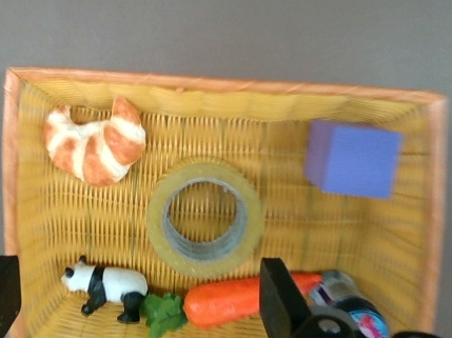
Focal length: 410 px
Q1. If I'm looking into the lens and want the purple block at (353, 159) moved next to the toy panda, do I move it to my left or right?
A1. right

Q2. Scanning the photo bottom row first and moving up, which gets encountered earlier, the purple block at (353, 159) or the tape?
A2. the tape

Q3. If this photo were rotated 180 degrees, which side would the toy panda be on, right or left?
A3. right

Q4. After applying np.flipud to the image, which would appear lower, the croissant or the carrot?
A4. the croissant

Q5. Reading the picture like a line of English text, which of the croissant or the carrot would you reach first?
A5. the croissant

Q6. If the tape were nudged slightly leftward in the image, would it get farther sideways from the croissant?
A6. no

